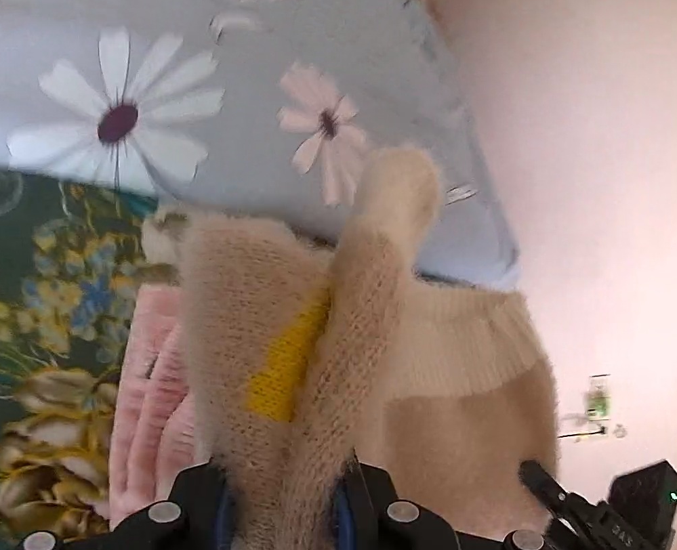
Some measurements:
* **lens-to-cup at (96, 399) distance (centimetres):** no cup visible
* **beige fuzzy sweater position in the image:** (338, 334)
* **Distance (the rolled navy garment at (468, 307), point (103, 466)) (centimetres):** not in this picture
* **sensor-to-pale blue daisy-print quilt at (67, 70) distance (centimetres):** 24.9
